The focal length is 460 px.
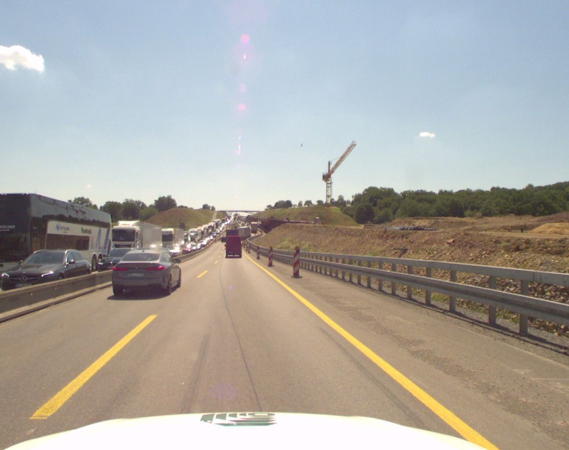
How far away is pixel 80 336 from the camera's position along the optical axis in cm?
741

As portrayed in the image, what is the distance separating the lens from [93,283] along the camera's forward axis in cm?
1500

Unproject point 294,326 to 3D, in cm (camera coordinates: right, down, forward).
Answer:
(13, 190, 867)

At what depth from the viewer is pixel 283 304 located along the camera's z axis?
12047 mm

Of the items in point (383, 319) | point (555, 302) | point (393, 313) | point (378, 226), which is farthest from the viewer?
point (378, 226)

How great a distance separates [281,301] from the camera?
12.7 m

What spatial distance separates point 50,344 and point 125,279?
5.68 metres

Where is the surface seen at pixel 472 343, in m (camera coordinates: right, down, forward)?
(2.83, 1.82, 7.40)

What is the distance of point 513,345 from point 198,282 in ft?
45.1

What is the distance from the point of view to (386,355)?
21.5 ft

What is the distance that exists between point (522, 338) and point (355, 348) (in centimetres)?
323

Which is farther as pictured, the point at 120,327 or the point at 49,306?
the point at 49,306

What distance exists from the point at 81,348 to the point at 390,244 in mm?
33452

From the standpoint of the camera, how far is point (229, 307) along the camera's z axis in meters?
11.3

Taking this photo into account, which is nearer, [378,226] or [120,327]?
[120,327]

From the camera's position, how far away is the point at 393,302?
12899mm

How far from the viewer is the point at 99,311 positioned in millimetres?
10382

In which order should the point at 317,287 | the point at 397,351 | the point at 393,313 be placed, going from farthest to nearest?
1. the point at 317,287
2. the point at 393,313
3. the point at 397,351

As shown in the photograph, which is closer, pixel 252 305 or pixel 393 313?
pixel 393 313

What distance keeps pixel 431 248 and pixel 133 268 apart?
21428 millimetres

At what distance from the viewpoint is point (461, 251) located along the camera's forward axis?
2574 centimetres

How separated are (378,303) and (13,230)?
15202 mm

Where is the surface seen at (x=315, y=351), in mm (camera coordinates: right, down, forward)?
(403, 1798, 6619)
